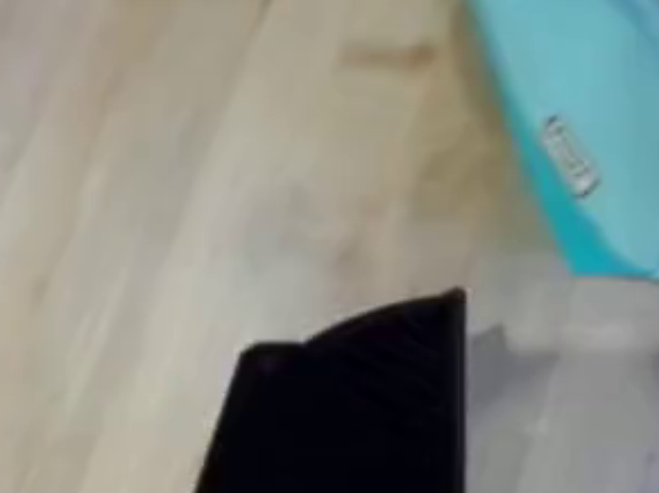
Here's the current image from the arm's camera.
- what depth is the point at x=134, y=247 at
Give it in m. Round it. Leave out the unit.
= 0.40
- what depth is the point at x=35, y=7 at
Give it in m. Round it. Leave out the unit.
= 0.45
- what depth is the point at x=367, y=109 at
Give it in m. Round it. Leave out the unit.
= 0.38
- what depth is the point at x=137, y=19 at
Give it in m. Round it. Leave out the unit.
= 0.43
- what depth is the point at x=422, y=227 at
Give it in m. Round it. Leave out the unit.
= 0.36
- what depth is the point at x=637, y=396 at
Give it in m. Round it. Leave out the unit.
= 0.32
